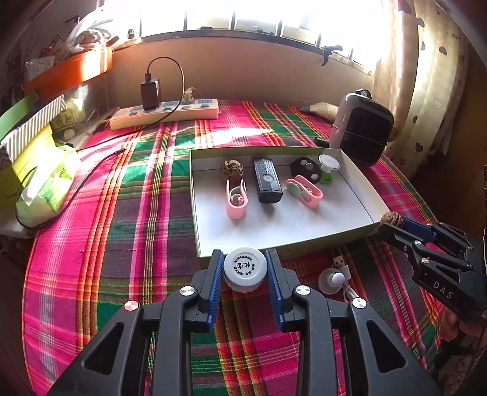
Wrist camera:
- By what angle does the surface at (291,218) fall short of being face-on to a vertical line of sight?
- 0 degrees
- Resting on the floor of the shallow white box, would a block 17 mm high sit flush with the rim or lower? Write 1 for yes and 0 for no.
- 1
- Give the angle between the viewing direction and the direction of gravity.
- 44 degrees
